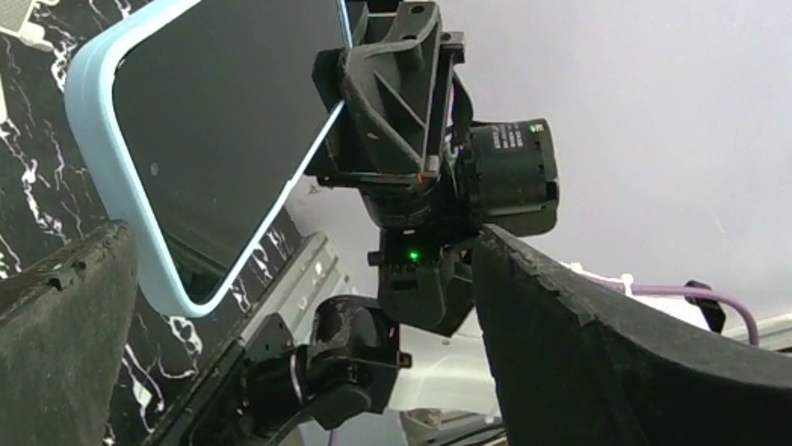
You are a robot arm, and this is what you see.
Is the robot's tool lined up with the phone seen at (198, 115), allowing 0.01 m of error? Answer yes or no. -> No.
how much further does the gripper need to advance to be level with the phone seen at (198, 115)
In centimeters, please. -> 3.2
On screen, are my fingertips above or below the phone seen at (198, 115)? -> Below.
